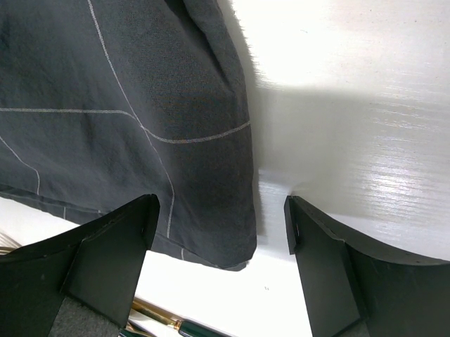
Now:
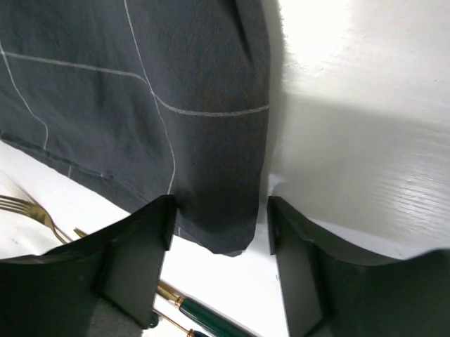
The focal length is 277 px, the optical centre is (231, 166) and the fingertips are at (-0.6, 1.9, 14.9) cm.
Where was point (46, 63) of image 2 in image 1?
[32, 112]
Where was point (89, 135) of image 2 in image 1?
[83, 174]
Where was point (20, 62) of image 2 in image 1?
[5, 114]
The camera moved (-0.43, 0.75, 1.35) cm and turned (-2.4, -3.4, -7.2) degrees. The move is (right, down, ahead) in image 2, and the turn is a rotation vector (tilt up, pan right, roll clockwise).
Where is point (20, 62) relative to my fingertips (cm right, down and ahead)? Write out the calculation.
Same point in image 1: (5, 114)
Lens distortion: too large to triangulate
Depth by eye ≈ 16.6 cm
Right of the camera ≈ -12.8 cm
Down from the camera ≈ -6.4 cm
Offset = (right, down, depth) - fingertips = (-12.8, -6.4, 16.6) - (-0.6, 1.9, 14.9) = (-12.2, -8.3, 1.7) cm
Between the fingers? no
